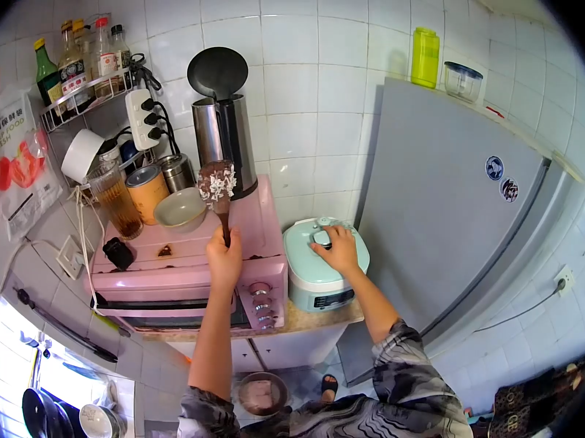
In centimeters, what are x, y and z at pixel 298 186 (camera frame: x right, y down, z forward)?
(2.2, -11.1, 77.6)

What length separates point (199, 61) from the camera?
355 mm

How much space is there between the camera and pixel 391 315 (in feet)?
1.28

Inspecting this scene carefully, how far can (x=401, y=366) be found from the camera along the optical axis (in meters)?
0.26

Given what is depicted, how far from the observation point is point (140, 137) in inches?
17.83

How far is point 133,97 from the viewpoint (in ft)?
1.30

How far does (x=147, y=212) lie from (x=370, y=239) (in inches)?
28.79

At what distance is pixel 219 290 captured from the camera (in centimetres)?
34.7

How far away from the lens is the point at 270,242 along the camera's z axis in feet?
1.52

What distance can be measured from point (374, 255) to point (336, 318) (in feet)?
0.90

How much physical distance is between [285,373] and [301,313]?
778 mm

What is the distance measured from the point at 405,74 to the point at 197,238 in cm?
76.5

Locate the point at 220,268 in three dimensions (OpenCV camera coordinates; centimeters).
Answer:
(-11.9, 8.2, 35.7)

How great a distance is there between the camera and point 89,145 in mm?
367

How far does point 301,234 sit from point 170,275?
0.37 m

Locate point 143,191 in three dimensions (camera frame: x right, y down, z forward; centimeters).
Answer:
(-34.7, -6.8, 44.2)

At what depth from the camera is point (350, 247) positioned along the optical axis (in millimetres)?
545
